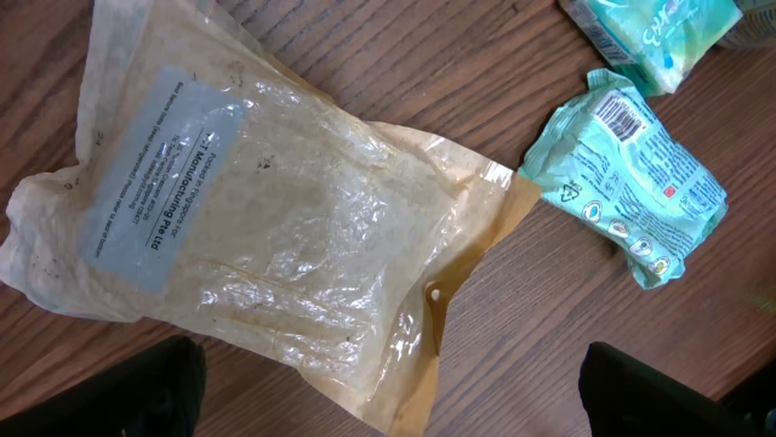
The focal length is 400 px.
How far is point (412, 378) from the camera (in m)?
0.215
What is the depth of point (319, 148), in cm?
15.9
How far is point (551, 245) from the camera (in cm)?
24.4
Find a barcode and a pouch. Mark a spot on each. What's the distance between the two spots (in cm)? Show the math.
Barcode: at (621, 115), depth ≈ 20.2 cm
Pouch: at (268, 231), depth ≈ 15.8 cm
Difference in the image plane ≈ 17.8 cm
Depth difference = 20.2 - 15.8 = 4.4 cm
Distance = sqrt(difference in the image plane^2 + depth difference^2) = sqrt(17.8^2 + 4.4^2) = 18.3 cm
